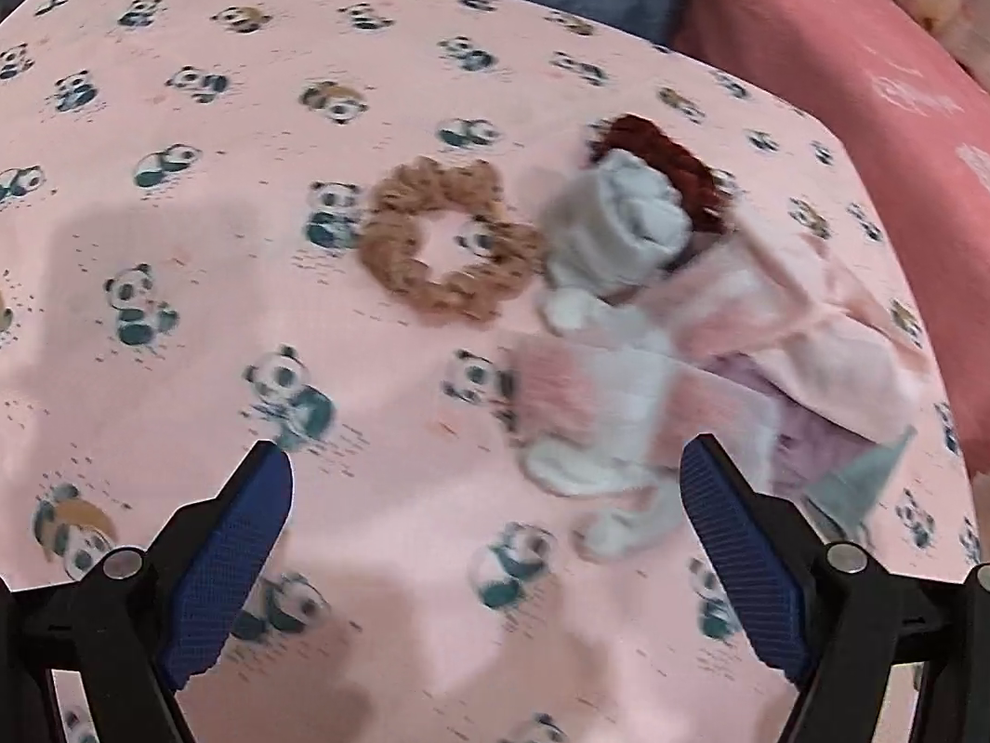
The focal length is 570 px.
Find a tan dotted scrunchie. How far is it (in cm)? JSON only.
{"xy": [419, 185], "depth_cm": 23.4}
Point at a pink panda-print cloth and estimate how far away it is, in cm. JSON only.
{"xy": [99, 278], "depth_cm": 18.5}
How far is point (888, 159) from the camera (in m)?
0.433
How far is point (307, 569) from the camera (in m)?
0.155
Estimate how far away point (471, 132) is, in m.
0.279
